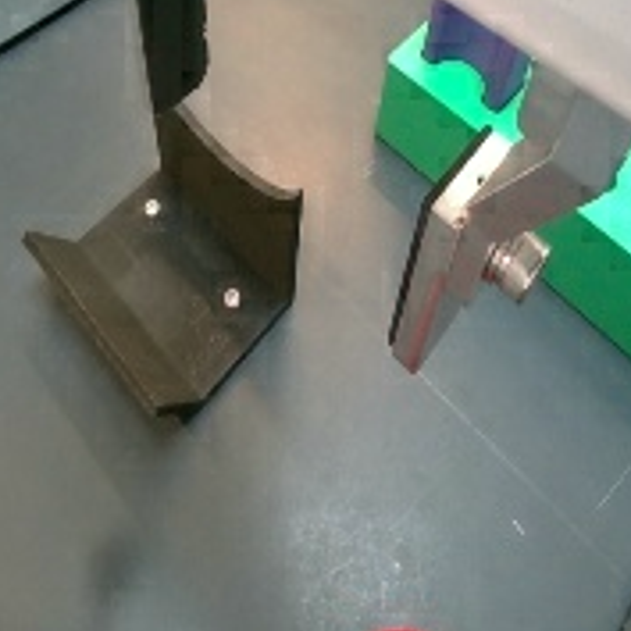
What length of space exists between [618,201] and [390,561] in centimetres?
20.2

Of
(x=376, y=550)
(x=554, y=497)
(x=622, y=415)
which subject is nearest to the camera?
(x=376, y=550)

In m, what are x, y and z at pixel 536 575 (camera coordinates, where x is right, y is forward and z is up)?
(0.110, 0.291, -0.098)

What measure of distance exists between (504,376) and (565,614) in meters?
0.099

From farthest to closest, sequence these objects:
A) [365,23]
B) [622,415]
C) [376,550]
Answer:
[365,23] > [622,415] > [376,550]

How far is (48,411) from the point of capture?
0.300 meters

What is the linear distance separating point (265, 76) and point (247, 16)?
6.2cm

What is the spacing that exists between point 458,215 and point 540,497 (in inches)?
9.17

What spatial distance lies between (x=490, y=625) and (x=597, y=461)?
0.097m

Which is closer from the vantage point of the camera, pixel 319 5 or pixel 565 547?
pixel 565 547

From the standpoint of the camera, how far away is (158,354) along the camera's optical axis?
0.310 m

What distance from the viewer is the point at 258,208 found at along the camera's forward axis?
0.307 meters

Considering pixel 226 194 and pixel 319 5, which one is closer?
pixel 226 194

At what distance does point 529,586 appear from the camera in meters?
0.289

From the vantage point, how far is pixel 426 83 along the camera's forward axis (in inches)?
14.40

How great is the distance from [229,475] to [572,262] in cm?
22.4

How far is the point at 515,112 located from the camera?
360mm

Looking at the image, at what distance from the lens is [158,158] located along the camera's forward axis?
38.6cm

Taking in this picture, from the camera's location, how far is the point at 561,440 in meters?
0.324

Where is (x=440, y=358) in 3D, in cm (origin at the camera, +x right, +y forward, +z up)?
(7.3, 33.9, -1.9)

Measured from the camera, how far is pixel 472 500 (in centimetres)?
30.4

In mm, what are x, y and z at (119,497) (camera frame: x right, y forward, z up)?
(-103, 285, -72)

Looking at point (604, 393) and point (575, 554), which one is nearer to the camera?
point (575, 554)
